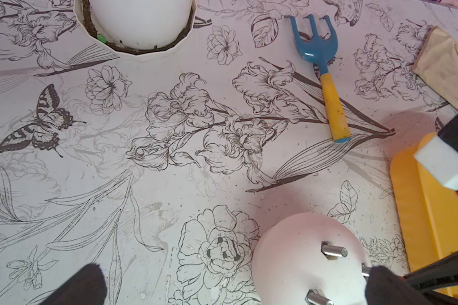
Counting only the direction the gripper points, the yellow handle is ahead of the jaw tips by 29 centimeters.
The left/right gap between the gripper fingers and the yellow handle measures 15 centimeters to the right.
